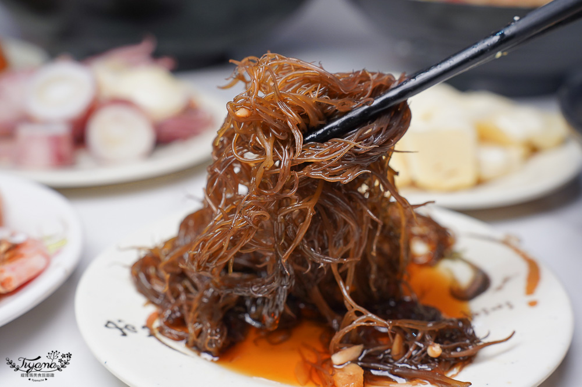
3D dist point x=374, y=115 to the blurred background plate located at x=137, y=168 = 25.1 cm.
3D dist point x=191, y=302 to point x=358, y=220 = 11.1 cm.
the blurred background plate located at x=137, y=168 depth estimate = 66.5 cm.
point x=346, y=80 camera distance = 48.5 cm.
point x=374, y=115 depth value = 47.9 cm.
camera range to point x=358, y=220 = 49.4 cm.
camera range to point x=191, y=302 = 50.7 cm.
